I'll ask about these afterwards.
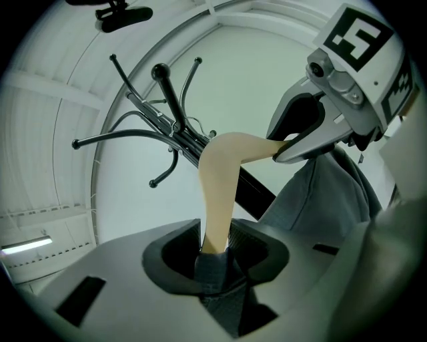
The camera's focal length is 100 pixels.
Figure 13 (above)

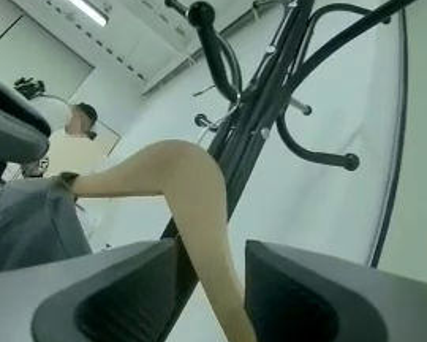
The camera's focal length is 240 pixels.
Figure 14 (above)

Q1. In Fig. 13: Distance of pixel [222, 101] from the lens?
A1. 25.6 inches or so.

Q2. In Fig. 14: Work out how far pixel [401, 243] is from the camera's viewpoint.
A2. Close to 17.5 inches.

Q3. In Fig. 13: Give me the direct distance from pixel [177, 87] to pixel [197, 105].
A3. I get 14.6 inches.

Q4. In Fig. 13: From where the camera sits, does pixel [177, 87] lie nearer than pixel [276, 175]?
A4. No

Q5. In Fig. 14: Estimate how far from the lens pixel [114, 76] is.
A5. Roughly 162.4 inches from the viewpoint.

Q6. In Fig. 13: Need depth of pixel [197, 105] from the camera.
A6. It's 27.8 inches away.

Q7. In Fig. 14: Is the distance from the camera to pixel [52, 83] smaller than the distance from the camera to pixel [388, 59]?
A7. No

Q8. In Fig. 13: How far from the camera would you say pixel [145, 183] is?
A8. 25.7 inches from the camera.

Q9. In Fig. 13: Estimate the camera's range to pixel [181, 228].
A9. Maybe 2.8 inches.

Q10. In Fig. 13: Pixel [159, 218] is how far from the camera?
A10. It's about 24.3 inches away.

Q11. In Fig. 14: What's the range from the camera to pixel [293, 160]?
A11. The depth is 24.2 inches.

